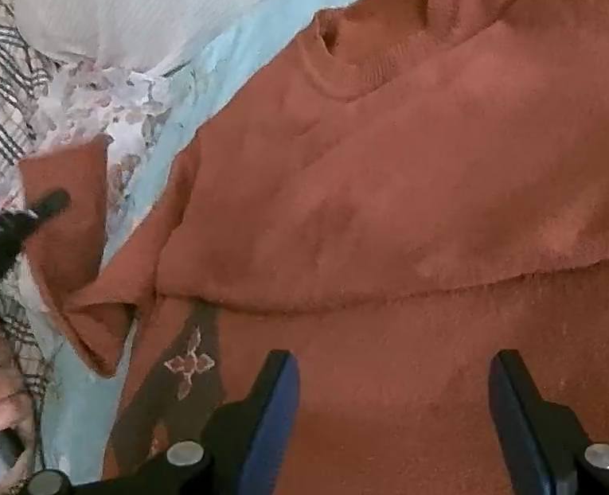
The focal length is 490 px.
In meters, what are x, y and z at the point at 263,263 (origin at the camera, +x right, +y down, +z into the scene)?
(-0.028, 0.010, 0.326)

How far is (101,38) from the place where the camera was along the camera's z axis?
0.663m

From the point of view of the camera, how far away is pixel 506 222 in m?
0.201

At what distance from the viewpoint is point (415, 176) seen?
263 mm

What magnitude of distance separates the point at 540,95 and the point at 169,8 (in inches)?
20.83

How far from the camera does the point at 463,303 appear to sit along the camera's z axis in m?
0.201

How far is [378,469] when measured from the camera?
7.43 inches

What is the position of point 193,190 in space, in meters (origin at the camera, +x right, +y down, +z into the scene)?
(-0.106, -0.053, 0.456)

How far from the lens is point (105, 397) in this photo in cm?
45.1

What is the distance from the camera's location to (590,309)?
0.150 m

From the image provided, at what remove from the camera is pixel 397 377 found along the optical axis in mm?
208

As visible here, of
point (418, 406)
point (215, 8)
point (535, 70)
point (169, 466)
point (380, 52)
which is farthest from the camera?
point (215, 8)

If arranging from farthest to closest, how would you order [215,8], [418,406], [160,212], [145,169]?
[145,169] → [215,8] → [160,212] → [418,406]

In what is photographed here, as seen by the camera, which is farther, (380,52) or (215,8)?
(215,8)

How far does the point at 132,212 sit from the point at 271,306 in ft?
1.269

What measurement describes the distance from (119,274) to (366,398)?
0.905 ft

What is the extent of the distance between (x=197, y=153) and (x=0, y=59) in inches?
21.17

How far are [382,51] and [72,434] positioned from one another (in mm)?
496

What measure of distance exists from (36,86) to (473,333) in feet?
2.779

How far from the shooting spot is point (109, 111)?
68.8 cm

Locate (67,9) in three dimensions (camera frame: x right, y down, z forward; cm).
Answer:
(-37.3, -34.7, 61.6)

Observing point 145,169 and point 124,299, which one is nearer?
point 124,299

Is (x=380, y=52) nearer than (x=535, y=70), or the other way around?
(x=535, y=70)
